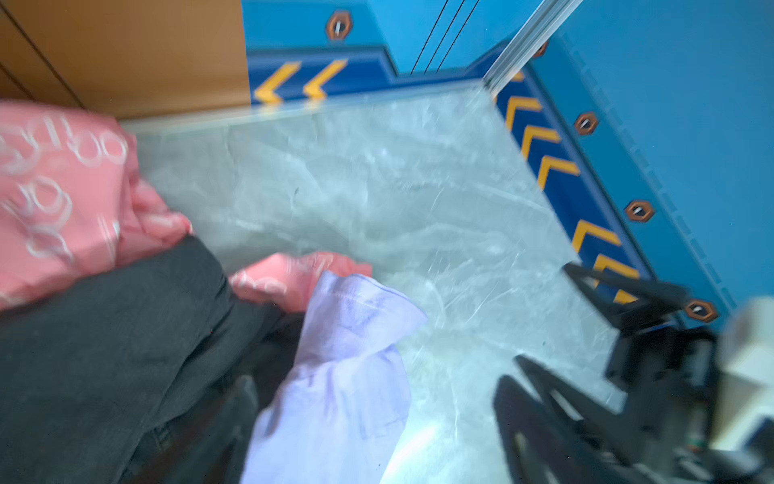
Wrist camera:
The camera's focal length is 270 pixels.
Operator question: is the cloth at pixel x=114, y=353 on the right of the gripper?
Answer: No
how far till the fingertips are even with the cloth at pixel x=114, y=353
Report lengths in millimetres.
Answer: Close to 92 millimetres.
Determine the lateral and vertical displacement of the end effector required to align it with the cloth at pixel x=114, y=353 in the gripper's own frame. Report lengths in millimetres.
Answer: You'd move 206 millimetres left and 84 millimetres down.
